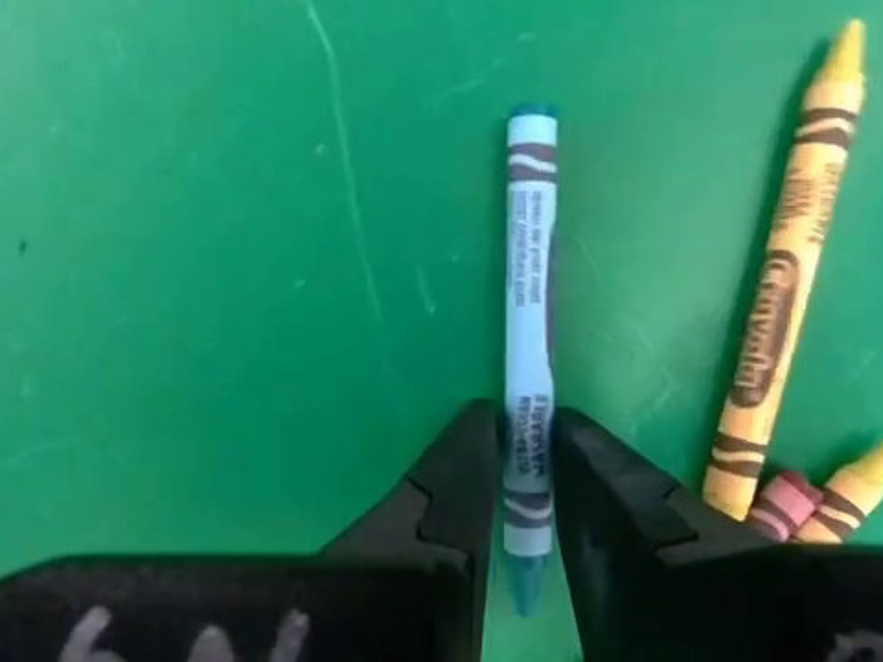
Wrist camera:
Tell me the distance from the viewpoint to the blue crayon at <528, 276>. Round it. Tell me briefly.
10 cm, roughly.
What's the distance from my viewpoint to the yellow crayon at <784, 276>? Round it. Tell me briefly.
Depth: 11 cm.
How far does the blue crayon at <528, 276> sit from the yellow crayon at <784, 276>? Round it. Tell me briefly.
I'd say 5 cm.
